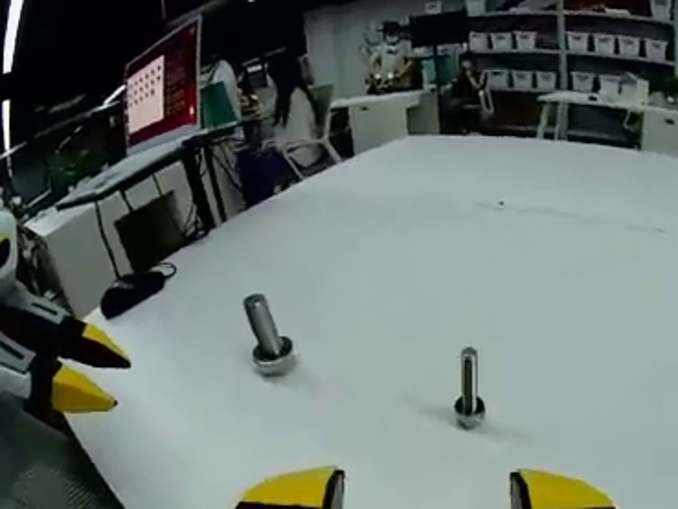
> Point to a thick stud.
265,329
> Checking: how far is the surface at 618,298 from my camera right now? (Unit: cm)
30.0
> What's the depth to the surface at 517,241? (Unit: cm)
44.0
